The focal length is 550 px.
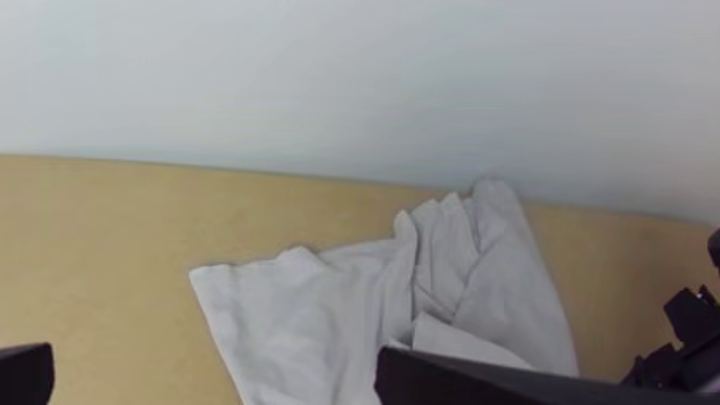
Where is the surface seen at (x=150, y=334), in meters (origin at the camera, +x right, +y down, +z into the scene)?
(-0.169, 0.110, 0.420)

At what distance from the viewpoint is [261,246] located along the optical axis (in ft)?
1.73

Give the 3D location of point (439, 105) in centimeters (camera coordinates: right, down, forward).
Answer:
(9.3, -10.8, 61.6)

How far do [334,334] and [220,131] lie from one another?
0.26 metres

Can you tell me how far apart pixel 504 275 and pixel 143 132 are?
42.2cm

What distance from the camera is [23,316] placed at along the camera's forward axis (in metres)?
0.39

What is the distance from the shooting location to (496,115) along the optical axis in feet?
2.11

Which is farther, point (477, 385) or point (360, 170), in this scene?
point (360, 170)

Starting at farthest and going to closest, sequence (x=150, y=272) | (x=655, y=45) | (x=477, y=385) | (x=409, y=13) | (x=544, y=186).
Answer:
(x=544, y=186), (x=655, y=45), (x=409, y=13), (x=150, y=272), (x=477, y=385)

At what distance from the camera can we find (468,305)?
1.788 feet

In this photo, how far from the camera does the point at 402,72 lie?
1.886 ft

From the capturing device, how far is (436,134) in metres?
0.65

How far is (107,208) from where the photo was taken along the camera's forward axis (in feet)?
1.66

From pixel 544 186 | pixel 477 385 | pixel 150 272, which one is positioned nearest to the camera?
pixel 477 385

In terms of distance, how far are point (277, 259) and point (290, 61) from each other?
7.79 inches

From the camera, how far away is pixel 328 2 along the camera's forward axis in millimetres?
501

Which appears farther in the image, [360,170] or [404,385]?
[360,170]

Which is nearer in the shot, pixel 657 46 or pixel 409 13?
pixel 409 13

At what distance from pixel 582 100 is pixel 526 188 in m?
0.15

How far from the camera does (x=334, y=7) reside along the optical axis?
505 millimetres

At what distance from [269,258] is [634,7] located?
514 mm

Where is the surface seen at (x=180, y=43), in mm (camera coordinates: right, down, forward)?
(-167, -155, 494)

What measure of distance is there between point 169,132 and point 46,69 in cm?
15.0
